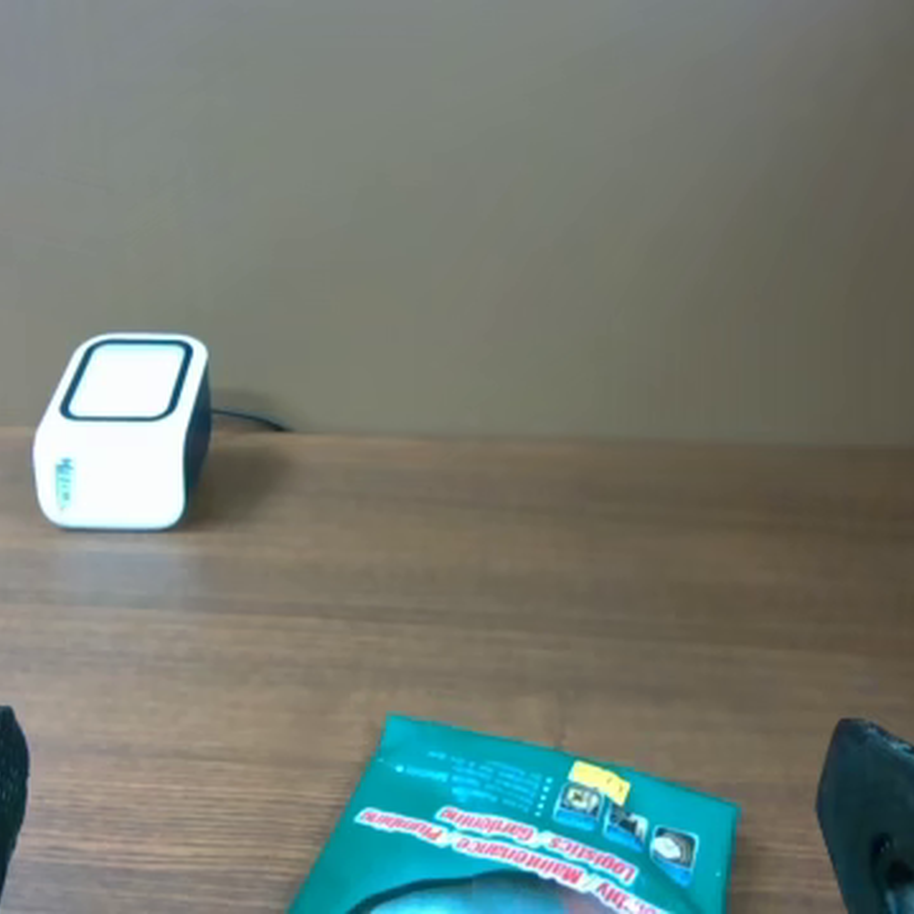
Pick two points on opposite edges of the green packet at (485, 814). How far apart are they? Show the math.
Actual span ≈ 14.1 cm
Edges: (344, 814), (737, 814)
Span in the image = 737 − 344 = 393 px
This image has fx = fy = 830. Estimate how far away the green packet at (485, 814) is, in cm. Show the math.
Depth = focal length × actual span / span in the image = 830 × 14.1 / 393 = 29.8 cm
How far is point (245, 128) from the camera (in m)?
0.559
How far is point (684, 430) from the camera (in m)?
0.647
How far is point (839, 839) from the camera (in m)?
0.091
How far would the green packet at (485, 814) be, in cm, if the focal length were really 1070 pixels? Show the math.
Depth = focal length × actual span / span in the image = 1070 × 14.1 / 393 = 38.4 cm
